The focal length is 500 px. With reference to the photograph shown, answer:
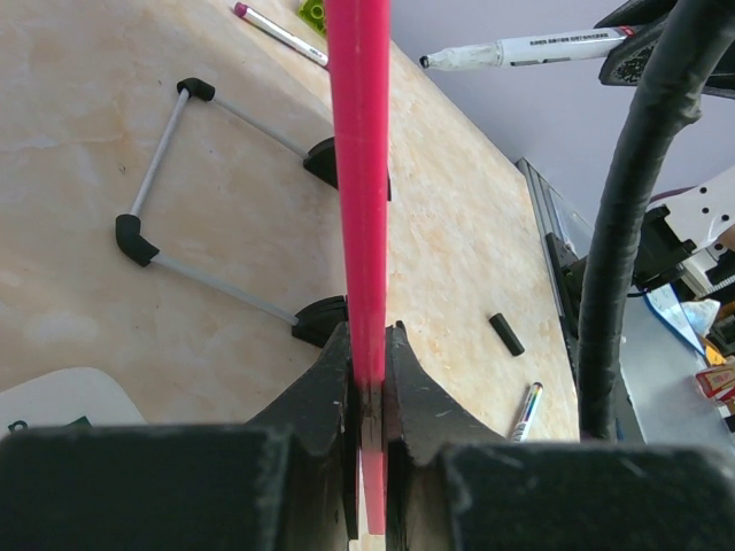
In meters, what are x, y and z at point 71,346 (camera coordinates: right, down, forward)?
(-0.114, 0.027, 0.190)

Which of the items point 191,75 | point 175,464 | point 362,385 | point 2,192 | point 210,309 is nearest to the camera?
point 175,464

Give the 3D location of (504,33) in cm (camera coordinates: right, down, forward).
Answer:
(20.8, -36.7, 74.8)

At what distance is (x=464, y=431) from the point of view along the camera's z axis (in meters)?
0.082

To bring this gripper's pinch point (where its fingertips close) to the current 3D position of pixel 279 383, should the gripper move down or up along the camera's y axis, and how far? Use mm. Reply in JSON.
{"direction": "down", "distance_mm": 35}

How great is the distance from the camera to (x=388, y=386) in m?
0.110

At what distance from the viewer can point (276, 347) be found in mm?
260

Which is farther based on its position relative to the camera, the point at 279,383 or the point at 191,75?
the point at 191,75

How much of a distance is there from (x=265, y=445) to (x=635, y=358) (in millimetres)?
772

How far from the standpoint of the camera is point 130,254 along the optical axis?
0.740ft

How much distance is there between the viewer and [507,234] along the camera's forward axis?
615 mm

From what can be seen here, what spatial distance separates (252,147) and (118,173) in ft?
0.354

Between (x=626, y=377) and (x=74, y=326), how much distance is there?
2.058 ft

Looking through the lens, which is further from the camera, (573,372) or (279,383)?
(573,372)

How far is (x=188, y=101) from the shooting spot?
0.318 meters

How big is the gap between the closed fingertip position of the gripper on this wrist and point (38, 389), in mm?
121

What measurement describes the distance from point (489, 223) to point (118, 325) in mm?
469

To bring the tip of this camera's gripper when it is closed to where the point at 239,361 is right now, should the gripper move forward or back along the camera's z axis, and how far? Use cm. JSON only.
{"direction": "forward", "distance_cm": 9.1}

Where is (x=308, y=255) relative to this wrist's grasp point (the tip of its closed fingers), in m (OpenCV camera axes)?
(-0.039, -0.032, 0.171)

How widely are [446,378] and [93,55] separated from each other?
301 mm

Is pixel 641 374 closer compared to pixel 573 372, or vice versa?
pixel 573 372

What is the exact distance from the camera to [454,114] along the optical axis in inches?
29.47

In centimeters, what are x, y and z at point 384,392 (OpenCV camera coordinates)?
(0.4, 2.6, 11.0)

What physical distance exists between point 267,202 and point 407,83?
423 mm

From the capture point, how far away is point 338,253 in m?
0.345

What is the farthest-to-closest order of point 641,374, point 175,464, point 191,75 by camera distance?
point 641,374
point 191,75
point 175,464

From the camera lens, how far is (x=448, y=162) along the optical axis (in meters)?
0.608
